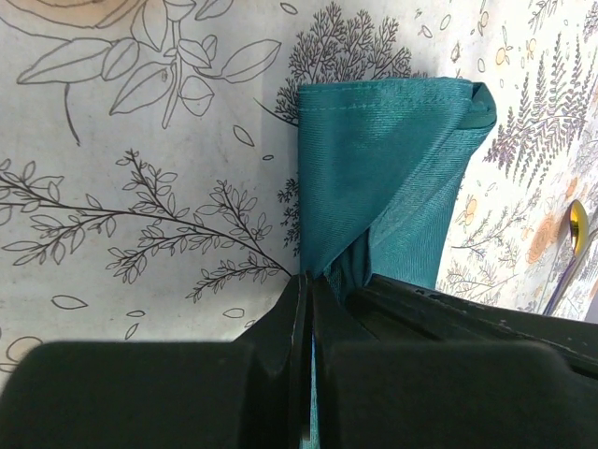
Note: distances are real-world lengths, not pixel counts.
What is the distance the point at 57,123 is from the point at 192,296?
0.060m

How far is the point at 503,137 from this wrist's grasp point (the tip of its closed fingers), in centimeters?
15.1

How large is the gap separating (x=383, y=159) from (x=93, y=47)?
0.289 ft

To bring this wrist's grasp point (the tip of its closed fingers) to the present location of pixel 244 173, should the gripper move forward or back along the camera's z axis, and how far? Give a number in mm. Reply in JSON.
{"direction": "back", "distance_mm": 28}

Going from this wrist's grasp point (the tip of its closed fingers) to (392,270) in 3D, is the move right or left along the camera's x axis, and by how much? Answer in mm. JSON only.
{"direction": "right", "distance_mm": 35}

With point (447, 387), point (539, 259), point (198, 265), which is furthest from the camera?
point (539, 259)

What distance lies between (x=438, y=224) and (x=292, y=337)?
116 millimetres

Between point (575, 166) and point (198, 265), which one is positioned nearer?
point (198, 265)

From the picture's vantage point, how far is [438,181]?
0.158 m

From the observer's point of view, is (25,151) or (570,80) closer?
(25,151)

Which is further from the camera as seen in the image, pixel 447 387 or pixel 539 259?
pixel 539 259

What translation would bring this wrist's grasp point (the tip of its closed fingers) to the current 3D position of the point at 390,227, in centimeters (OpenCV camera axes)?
(3.1, -1.9, 0.6)

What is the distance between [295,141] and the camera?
12.9 centimetres

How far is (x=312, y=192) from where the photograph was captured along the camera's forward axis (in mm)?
134

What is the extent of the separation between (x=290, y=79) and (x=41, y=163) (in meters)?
0.069

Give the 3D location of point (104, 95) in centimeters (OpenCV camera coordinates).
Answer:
(-4.3, -2.8, 9.1)

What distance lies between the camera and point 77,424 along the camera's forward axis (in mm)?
31

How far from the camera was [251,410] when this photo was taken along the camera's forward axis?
4.0cm

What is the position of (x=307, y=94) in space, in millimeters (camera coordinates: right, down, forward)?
(3, -40, 124)

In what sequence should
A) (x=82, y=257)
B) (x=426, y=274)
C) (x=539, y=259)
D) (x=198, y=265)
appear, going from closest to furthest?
1. (x=82, y=257)
2. (x=198, y=265)
3. (x=426, y=274)
4. (x=539, y=259)

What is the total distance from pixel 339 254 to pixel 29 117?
0.310ft

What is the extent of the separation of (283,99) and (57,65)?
58mm

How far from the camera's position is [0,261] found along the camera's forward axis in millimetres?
89

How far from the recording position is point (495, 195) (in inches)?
9.52

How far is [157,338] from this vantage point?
0.121 m

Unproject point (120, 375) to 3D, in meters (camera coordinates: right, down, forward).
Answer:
(-0.015, 0.012, 0.033)

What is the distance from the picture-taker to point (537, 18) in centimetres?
20.2
